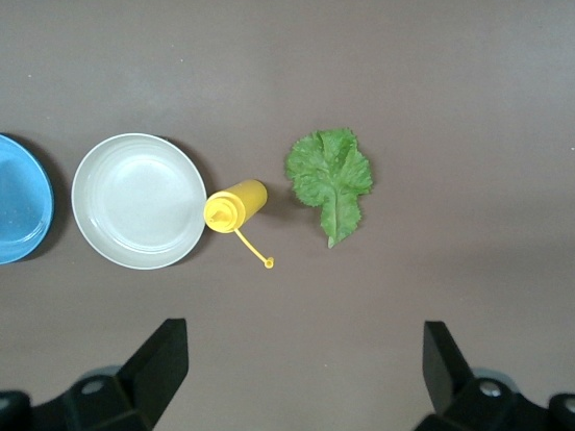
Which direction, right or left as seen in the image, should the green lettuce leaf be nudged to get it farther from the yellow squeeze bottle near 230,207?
right

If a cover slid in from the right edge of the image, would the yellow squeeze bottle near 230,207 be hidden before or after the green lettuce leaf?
after

